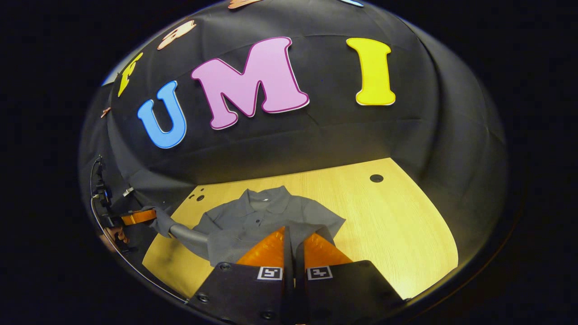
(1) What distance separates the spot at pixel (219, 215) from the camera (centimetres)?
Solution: It's about 48.8 centimetres away.
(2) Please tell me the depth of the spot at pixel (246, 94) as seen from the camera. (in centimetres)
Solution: 38.9 centimetres.
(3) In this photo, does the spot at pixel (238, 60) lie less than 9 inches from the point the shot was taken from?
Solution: No
